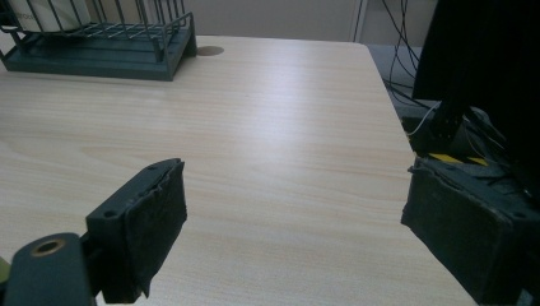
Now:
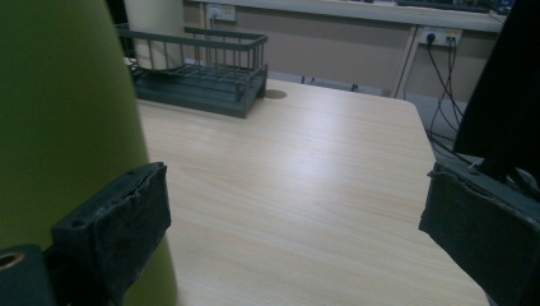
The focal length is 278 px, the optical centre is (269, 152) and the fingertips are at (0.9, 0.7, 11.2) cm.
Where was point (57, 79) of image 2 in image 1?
out of view
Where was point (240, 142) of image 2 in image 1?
[166, 109]
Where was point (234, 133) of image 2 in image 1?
[159, 99]
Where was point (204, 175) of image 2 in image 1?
[114, 154]
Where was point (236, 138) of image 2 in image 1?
[161, 105]
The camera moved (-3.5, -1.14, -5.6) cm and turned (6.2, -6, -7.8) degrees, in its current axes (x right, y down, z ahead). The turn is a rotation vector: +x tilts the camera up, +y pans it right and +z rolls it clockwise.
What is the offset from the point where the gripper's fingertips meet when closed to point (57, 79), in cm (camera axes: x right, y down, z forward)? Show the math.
Match in image 1: out of view, so can't triangulate
Estimated depth ~ 8.1 cm
Right of the camera = (x - centre x) * depth / focal length = (57 - 269) * 8.1 / 278 = -6.2 cm
Down from the camera = (y - centre y) * depth / focal length = (79 - 152) * 8.1 / 278 = -2.1 cm
Offset = (right, down, depth) - fingertips = (-6.2, -2.1, 8.1) - (0.9, 0.7, 11.2) = (-7.1, -2.8, -3.1) cm
If I closed now, would that point be between the fingertips? no
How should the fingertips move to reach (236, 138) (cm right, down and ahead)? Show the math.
Match in image 1: (161, 105)
Lens distortion: small
Without the rotation = (161, 105) rotated by (-6.2, 6, 7.8) degrees = (199, 125)
Shift in x = 199 - 236 = -37 px
Pixels from centre = 199 - 269 = -70 px
Depth = (focal length * move right - pixels from centre * move ahead) / shift = (278 * (-3.5) - (-70) * (-5.6)) / (-37) = (-973 - 392) / (-37) = -1365 / (-37) = 36.9 cm
Right of the camera = (x - centre x) * depth / focal length = (236 - 269) * 36.9 / 278 = -4.4 cm
Down from the camera = (y - centre y) * depth / focal length = (138 - 152) * 36.9 / 278 = -1.9 cm
Offset = (right, down, depth) - fingertips = (-4.4, -1.9, 36.9) - (0.9, 0.7, 11.2) = (-5.3, -2.6, 25.7) cm
If I closed now, would that point be between the fingertips? no
